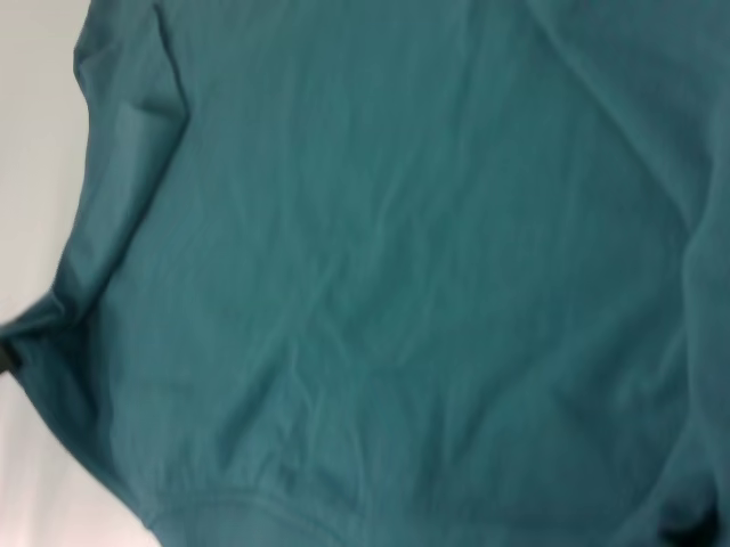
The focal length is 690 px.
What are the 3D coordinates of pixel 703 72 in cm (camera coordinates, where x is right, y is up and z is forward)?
(9.5, 5.8, 20.0)

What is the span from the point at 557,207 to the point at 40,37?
58.8cm

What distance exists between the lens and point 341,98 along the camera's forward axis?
31.5 centimetres

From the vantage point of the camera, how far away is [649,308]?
201 mm

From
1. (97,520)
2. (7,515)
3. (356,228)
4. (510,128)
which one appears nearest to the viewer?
(510,128)

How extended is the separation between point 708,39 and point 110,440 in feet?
1.215

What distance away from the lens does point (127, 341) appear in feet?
1.372

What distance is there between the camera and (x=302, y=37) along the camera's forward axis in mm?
344

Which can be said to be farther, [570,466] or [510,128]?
[510,128]

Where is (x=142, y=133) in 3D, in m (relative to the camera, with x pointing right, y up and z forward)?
(-0.142, 0.088, 0.431)

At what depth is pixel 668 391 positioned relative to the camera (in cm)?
19.5

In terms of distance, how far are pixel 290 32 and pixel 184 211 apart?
0.386ft

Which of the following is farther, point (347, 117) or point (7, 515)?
point (7, 515)

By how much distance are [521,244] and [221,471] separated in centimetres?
18.9

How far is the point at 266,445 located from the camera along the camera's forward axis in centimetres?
31.2

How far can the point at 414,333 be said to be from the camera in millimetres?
262

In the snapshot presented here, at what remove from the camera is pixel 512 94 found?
247mm

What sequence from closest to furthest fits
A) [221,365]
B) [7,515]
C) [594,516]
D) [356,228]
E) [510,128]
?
[594,516] < [510,128] < [356,228] < [221,365] < [7,515]

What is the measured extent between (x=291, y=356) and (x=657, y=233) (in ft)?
0.550

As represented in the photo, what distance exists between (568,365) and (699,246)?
2.04 inches

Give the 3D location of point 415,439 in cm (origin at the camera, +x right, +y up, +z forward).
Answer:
(1.6, -6.0, 25.4)

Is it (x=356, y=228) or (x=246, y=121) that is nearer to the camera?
(x=356, y=228)

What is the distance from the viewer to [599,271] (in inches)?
8.42
